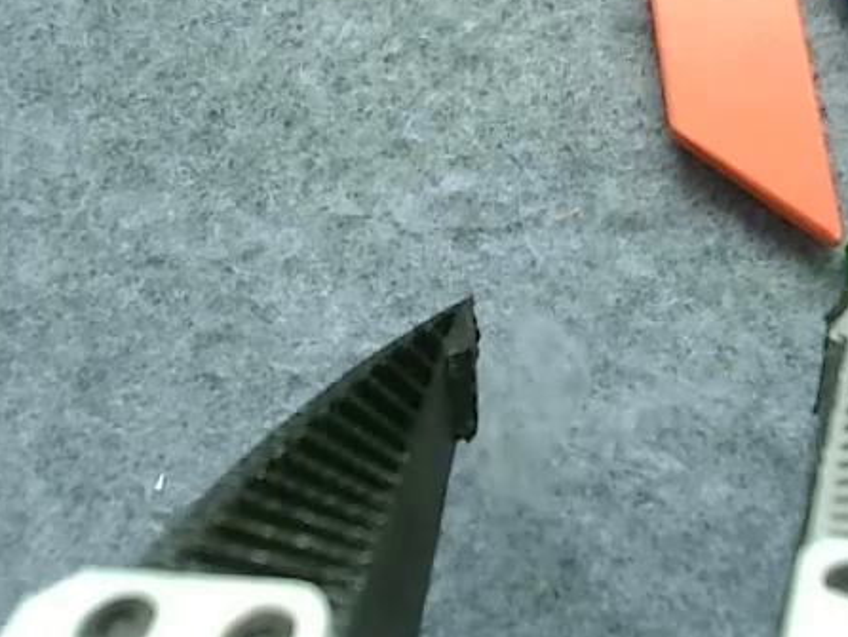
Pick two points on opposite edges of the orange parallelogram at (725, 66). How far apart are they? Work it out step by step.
Real size ≈ 2.5 cm
Edge pixels: (662, 79), (807, 51)
Size in the image = √((807 - 662)² + (79 - 51)²) = 148 px
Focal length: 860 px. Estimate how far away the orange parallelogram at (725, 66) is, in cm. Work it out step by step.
Distance = focal length · real size / size in the image = 860 · 2.5 / 148 = 14.5 cm
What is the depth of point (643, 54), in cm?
16.2
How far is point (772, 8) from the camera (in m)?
0.149
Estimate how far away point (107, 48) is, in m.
0.184
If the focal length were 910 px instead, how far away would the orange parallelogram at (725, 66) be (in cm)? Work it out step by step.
Distance = focal length · real size / size in the image = 910 · 2.5 / 148 = 15.4 cm
